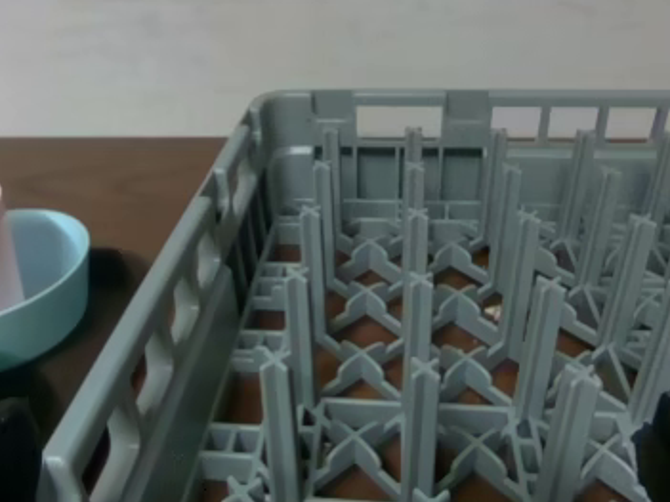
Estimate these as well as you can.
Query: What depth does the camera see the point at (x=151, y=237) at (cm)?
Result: 47.0 centimeters
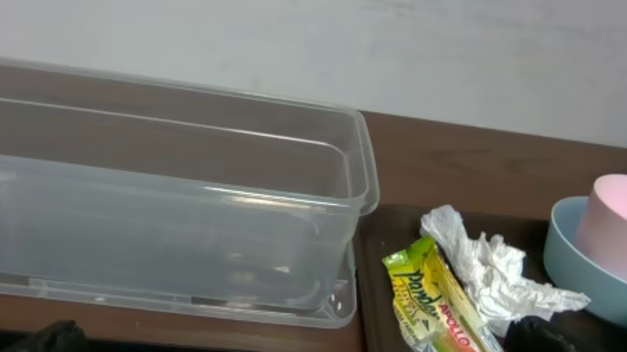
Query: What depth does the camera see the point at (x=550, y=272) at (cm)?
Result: 36.4 centimeters
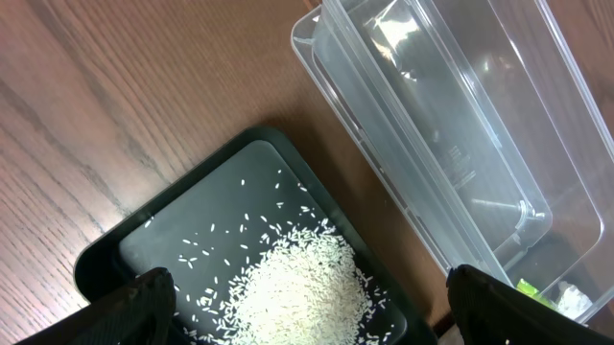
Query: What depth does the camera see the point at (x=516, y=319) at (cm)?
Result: 6.6 centimeters
